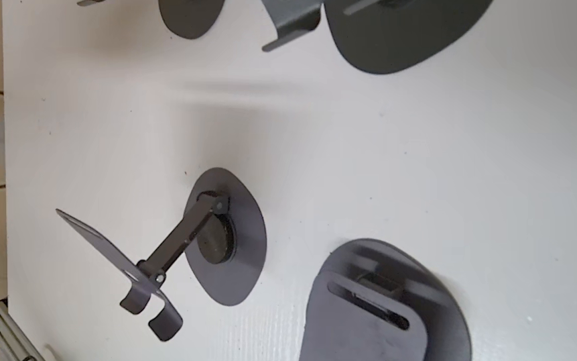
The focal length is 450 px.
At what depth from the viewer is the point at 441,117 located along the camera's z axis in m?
0.205

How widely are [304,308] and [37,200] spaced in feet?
1.431

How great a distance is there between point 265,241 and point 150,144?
0.140 m

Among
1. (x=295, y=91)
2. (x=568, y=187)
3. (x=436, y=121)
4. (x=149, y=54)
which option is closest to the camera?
(x=568, y=187)

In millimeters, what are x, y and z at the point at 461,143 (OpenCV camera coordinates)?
(69, -14, 201)

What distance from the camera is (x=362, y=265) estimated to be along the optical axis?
23.1 centimetres

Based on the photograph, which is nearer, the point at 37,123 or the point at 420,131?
the point at 420,131

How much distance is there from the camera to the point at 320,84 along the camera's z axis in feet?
0.798

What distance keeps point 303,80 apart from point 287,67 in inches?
0.52

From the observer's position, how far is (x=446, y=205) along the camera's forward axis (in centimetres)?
20.5

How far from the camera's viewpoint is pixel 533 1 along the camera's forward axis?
0.184 m

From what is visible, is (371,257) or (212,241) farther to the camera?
(212,241)

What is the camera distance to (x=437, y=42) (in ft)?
0.672

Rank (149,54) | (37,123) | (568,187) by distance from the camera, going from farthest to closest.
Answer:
(37,123) > (149,54) > (568,187)

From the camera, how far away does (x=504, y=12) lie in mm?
189

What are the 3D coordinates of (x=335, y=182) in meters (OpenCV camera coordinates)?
(0.023, 0.001, 0.240)

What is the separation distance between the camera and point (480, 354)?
199 millimetres

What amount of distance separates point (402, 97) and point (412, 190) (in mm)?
39

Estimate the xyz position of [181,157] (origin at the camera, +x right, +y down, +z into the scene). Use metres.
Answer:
(-0.080, -0.016, 0.325)

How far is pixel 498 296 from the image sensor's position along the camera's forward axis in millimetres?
194

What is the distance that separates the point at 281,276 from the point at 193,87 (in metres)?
0.137

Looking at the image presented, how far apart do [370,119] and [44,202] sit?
0.451 m
